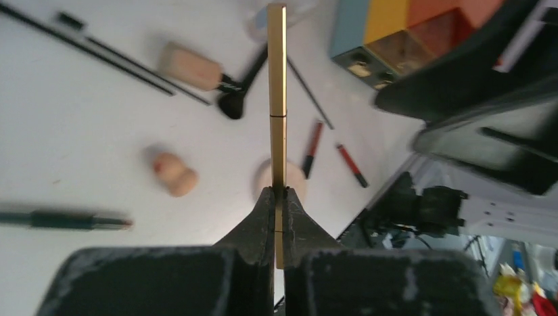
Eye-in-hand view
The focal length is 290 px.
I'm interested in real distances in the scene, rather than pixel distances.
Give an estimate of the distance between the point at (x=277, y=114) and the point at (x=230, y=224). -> approximately 0.30 m
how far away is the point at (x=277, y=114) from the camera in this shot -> approximately 0.12 m
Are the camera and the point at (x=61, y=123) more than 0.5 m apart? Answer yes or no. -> no
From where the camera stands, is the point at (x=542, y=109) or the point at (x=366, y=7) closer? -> the point at (x=542, y=109)
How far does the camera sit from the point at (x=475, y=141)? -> approximately 0.15 m
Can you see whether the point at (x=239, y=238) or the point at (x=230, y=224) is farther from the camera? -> the point at (x=230, y=224)
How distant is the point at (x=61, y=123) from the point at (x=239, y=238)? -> approximately 0.30 m
